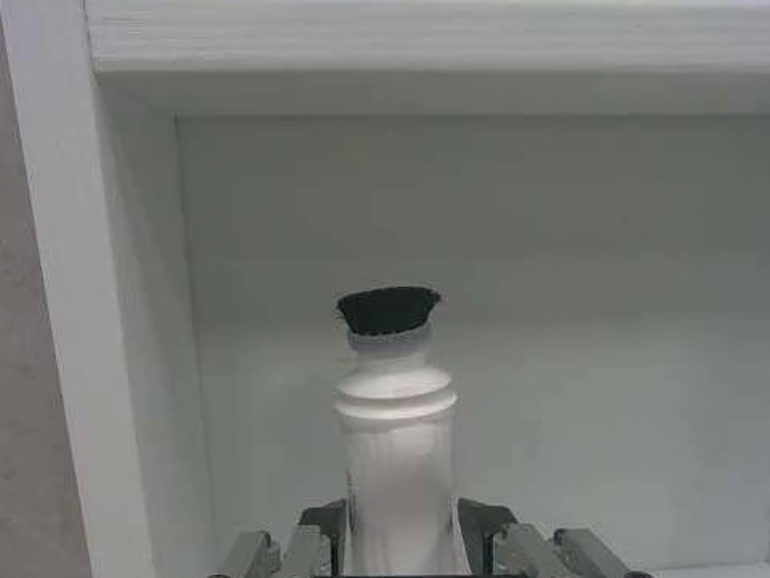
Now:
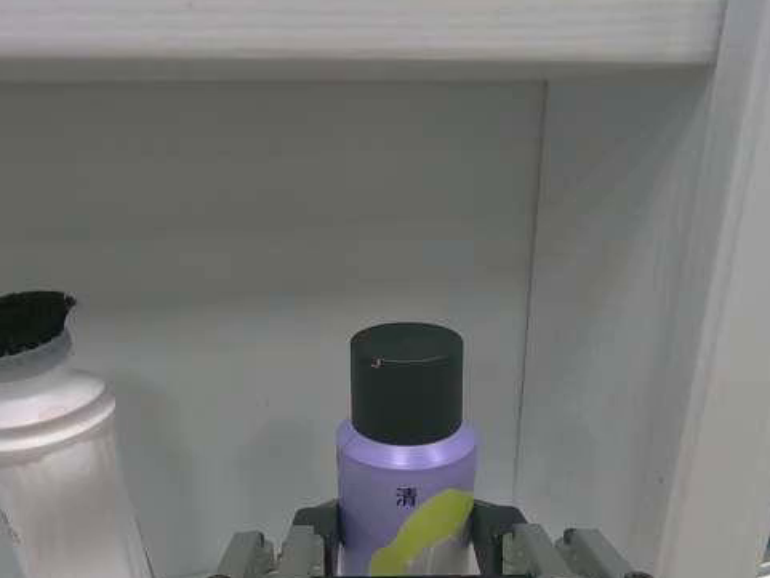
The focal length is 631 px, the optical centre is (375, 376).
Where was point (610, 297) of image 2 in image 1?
out of view
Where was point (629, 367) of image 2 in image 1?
out of view
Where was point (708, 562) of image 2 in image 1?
out of view
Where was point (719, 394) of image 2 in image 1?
out of view
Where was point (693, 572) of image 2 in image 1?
out of view
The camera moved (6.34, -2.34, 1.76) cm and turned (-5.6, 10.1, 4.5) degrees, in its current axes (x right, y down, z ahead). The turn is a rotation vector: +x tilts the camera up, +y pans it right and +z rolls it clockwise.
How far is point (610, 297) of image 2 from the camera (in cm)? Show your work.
Same point in image 1: out of view, so can't triangulate
Depth by eye ≈ 22.6 cm
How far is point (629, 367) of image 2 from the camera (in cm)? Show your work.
Same point in image 1: out of view, so can't triangulate
Depth by eye ≈ 21.9 cm
